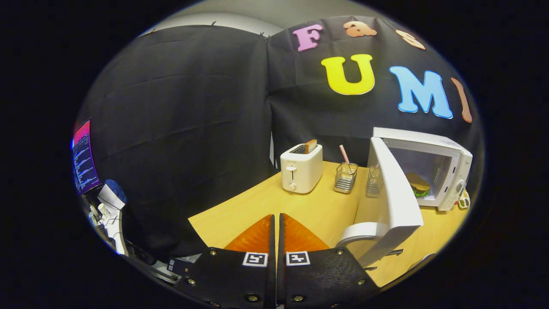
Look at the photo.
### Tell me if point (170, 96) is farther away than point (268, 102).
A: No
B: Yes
A

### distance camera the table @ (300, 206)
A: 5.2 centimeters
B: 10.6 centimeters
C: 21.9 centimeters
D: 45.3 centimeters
D

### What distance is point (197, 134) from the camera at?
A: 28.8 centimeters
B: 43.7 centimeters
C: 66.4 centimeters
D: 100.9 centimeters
C

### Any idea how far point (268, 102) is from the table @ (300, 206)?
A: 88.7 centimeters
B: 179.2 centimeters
A

